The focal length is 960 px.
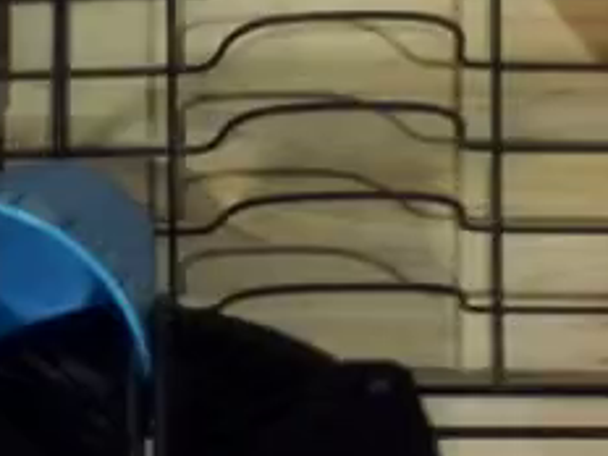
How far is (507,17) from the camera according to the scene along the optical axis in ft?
1.149

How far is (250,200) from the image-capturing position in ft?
1.111

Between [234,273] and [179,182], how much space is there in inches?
1.49

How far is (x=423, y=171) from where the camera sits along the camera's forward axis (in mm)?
348

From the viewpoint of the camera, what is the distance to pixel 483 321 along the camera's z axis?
1.153ft

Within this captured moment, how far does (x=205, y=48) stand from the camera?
0.336 meters

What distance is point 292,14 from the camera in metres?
0.340

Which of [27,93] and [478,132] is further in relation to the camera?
[478,132]

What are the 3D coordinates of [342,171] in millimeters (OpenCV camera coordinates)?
(12, -20, 344)

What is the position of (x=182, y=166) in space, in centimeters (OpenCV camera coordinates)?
(-4.3, -2.2, 33.5)

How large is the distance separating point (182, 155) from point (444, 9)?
0.104 meters

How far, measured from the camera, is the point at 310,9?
342 millimetres

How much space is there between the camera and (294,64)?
34.1 cm

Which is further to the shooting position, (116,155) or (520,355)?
(520,355)

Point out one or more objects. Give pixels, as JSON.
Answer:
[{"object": "black wire rack", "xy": [334, 95]}]

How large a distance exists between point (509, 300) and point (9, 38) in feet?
0.649

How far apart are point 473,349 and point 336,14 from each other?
12.7 centimetres

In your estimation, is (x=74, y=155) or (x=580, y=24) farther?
(x=580, y=24)
